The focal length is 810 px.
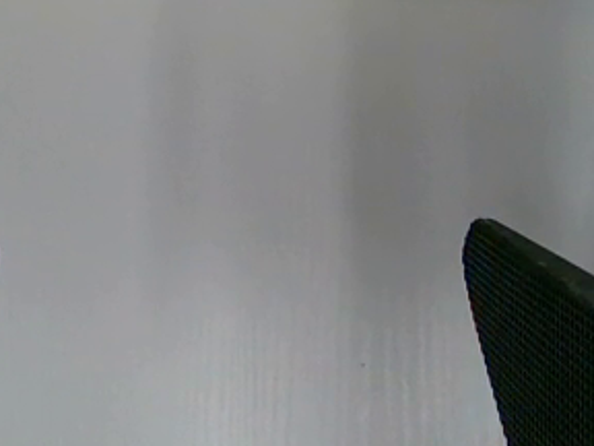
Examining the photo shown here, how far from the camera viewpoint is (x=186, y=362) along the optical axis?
12.98 inches

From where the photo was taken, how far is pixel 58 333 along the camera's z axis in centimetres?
35.5

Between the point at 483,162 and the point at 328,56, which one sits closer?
the point at 483,162

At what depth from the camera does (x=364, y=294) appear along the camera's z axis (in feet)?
0.98

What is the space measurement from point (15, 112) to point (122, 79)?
0.06m

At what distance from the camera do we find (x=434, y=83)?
0.29m

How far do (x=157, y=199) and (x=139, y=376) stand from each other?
74 mm

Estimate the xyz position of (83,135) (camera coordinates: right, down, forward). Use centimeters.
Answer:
(-9.4, -3.9, 34.9)

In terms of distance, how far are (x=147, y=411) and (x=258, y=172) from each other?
4.33 inches

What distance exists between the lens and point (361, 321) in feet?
0.99

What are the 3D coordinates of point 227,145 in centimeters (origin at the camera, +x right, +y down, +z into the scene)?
(-2.8, -3.1, 32.1)

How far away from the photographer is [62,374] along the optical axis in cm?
35.5

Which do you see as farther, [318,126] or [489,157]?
[318,126]

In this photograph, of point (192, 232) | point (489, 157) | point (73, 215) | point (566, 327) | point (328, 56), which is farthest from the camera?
point (73, 215)

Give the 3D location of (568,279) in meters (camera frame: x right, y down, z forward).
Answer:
(0.037, 0.008, 0.115)

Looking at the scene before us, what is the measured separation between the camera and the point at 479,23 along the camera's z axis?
0.28m

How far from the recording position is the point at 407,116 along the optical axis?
29.2 cm

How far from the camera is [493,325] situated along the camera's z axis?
0.14 metres

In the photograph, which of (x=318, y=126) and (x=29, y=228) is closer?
(x=318, y=126)

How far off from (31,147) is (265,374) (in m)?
0.15

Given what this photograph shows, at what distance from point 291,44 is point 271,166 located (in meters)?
0.05

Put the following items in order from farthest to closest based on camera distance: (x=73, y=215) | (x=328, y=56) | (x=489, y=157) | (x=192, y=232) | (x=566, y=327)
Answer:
1. (x=73, y=215)
2. (x=192, y=232)
3. (x=328, y=56)
4. (x=489, y=157)
5. (x=566, y=327)

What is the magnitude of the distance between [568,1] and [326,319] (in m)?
0.14
